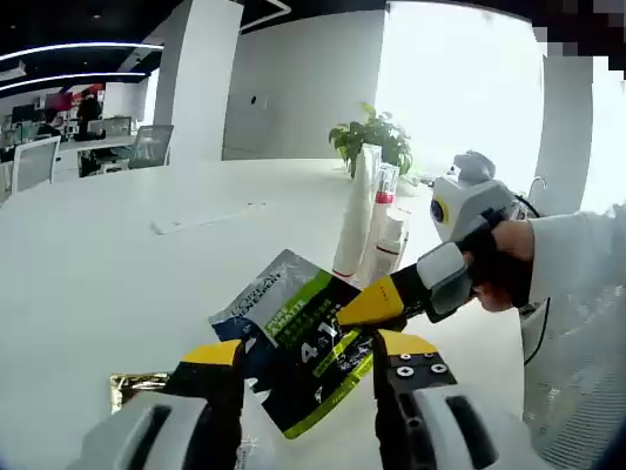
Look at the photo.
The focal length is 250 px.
Measured from the camera, the farther of the potted plant at pixel (370, 134) and the white bottle at pixel (389, 229) is the potted plant.
For point (444, 249) versus the white tube at pixel (358, 208), closer to the camera is point (444, 249).
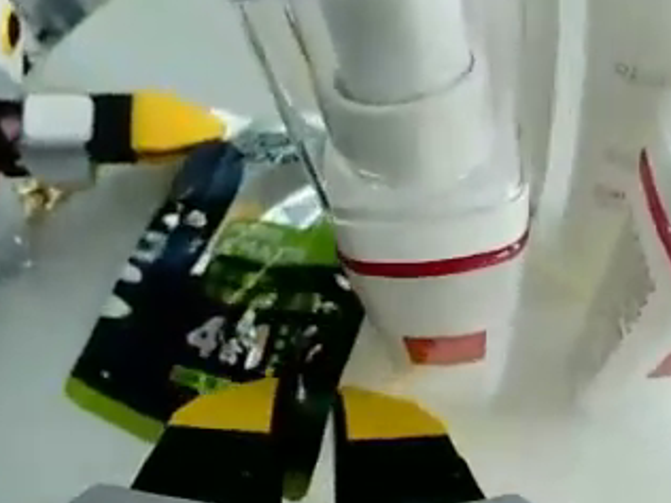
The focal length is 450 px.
Measured from the camera, the farther of point (610, 98) and point (113, 28) is point (113, 28).
For point (657, 164) versus point (56, 344), closer to the camera is point (657, 164).
